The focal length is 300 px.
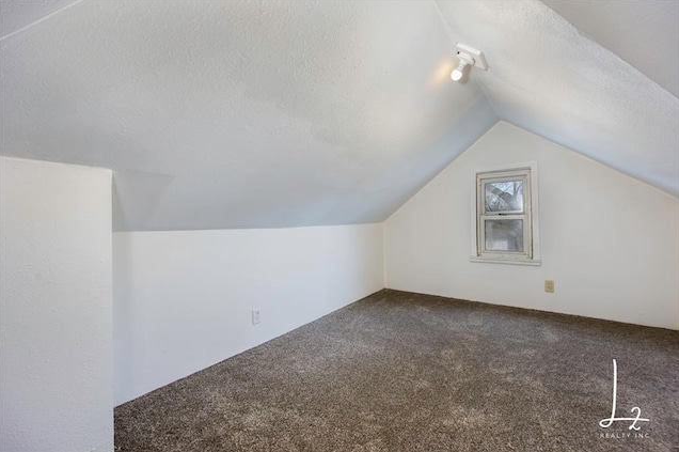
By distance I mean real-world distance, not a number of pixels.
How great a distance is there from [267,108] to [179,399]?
1.56 meters

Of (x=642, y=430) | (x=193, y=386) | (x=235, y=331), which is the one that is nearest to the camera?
(x=642, y=430)

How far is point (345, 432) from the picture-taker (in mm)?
1333

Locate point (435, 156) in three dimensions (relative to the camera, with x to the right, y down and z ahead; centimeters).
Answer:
(93, -68, 289)

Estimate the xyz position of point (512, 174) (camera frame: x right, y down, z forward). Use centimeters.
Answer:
(180, -53, 307)

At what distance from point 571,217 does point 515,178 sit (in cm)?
62

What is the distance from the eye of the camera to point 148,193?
1431 mm

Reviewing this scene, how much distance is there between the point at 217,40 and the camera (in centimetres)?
95

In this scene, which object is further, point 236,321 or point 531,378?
point 236,321

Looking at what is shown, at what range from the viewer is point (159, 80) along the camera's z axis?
38.5 inches

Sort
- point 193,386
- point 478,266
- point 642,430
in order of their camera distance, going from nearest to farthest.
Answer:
point 642,430, point 193,386, point 478,266

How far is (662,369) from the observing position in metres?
1.82

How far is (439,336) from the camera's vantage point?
241cm

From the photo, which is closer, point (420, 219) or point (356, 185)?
point (356, 185)

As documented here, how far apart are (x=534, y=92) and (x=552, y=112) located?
308 millimetres

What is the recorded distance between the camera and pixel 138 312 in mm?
1616

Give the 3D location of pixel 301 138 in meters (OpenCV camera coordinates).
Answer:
(-0.20, -0.47, 1.59)

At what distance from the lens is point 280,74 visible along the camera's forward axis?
117 cm

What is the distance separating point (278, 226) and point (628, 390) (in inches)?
94.0

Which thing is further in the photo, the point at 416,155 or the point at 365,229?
the point at 365,229

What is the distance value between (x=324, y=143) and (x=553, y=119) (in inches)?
62.2

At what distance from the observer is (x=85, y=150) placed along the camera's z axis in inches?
42.7

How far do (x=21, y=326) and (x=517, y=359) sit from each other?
2536mm
